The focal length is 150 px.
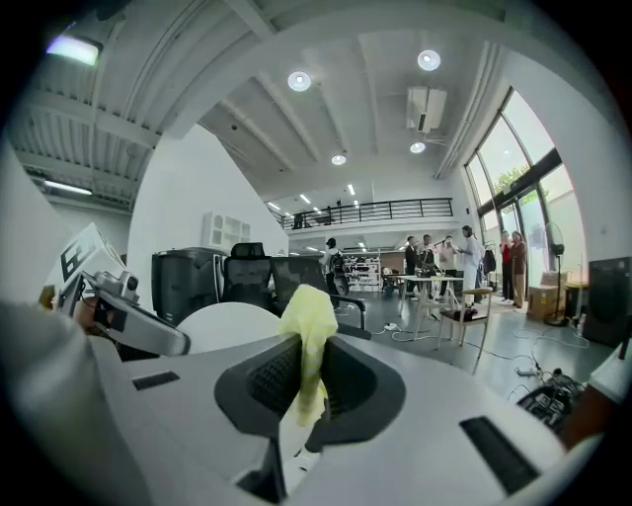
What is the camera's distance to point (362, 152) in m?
5.21

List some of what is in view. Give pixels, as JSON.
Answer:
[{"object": "cloth", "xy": [308, 336]}]

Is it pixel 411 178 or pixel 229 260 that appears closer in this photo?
pixel 229 260

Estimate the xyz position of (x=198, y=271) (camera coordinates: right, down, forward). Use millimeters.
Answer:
(-1017, 109, 1101)

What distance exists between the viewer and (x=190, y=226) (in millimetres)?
1978

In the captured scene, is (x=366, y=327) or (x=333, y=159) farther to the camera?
(x=333, y=159)

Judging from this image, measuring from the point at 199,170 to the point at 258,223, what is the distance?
5.764 ft

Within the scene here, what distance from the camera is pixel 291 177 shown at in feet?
21.05

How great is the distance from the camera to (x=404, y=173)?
5098mm

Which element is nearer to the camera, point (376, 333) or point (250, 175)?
point (376, 333)

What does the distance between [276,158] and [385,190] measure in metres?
4.77

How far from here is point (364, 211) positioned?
587.7 centimetres

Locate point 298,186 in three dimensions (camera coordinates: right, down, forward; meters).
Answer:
(-0.789, -3.327, 6.426)

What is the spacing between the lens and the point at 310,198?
22.474ft

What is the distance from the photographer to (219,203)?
2484mm

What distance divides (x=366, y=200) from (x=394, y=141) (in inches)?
102.76

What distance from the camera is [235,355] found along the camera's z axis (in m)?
0.07

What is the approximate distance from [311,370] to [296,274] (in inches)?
42.00
